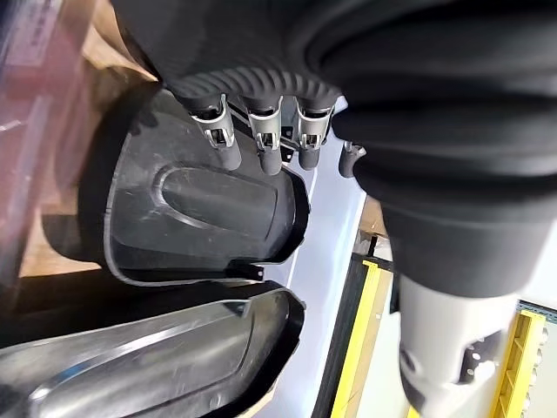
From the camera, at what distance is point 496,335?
0.06 m

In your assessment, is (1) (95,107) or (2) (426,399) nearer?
(2) (426,399)

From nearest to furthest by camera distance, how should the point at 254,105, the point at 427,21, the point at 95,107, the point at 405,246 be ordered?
the point at 427,21 → the point at 405,246 → the point at 254,105 → the point at 95,107

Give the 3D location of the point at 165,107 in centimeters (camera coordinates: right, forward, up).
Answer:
(-11.0, 25.4, 10.8)

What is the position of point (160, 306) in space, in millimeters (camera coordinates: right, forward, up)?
(-102, 224, -68)

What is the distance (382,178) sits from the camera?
0.06 metres

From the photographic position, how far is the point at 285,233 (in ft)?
1.50

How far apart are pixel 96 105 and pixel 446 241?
0.833 ft

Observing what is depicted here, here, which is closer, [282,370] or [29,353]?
[29,353]

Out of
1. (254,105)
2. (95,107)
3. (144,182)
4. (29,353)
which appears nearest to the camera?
(254,105)

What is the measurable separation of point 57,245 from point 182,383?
177mm

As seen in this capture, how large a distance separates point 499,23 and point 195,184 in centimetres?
29.2

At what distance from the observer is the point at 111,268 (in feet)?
0.67

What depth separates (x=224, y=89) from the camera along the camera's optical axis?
95mm

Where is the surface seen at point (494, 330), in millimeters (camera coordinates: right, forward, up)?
(47, 61, -24)

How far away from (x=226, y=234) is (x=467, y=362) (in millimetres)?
310

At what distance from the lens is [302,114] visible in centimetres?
14.2

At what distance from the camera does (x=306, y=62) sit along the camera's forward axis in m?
0.07

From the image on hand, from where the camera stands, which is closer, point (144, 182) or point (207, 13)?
point (207, 13)

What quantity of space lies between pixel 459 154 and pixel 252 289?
0.27 m

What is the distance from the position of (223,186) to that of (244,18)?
0.28m

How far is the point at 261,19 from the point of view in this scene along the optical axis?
0.06m

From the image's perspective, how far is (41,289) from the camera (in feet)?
0.67
